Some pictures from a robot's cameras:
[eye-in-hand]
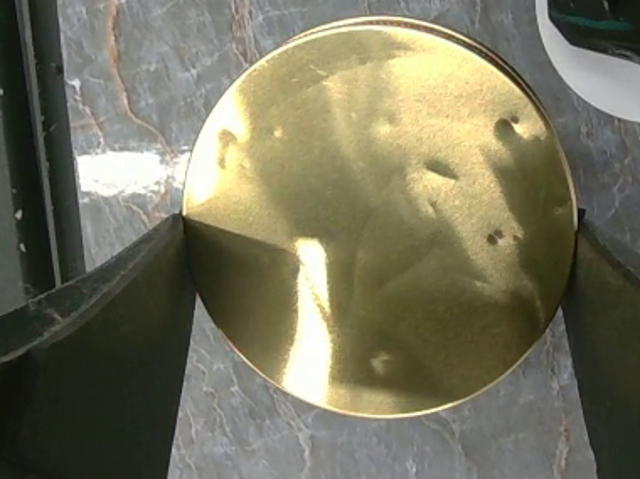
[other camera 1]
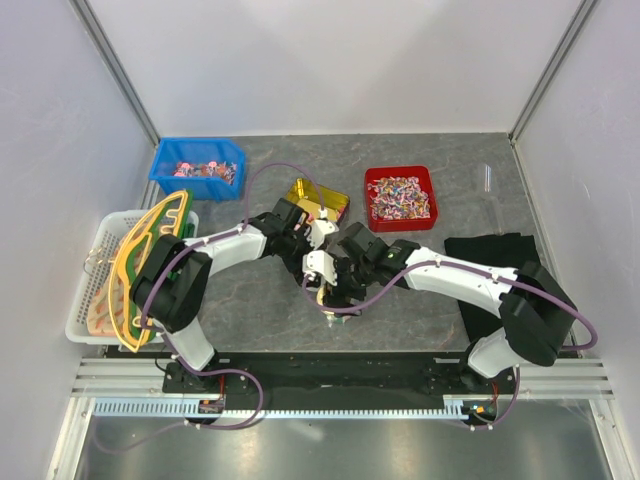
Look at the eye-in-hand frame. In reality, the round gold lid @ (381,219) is 8.1 centimetres wide.
